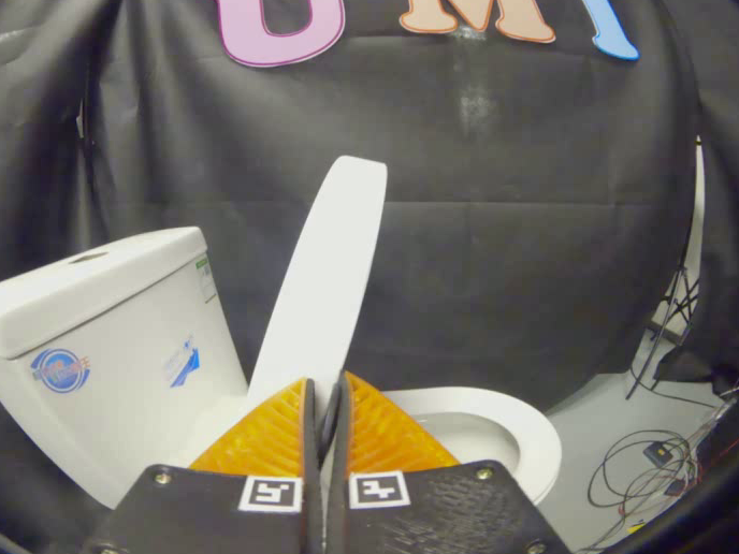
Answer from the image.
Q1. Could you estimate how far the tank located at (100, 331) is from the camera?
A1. Roughly 0.228 meters

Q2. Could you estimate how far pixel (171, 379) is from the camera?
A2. Roughly 0.322 meters

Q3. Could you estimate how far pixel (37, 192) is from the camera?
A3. Roughly 0.386 meters

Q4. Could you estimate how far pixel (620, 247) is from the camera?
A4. Roughly 0.686 meters

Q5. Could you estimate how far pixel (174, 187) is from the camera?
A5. Roughly 0.666 meters

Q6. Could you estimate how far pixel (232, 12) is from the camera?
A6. Roughly 0.539 meters

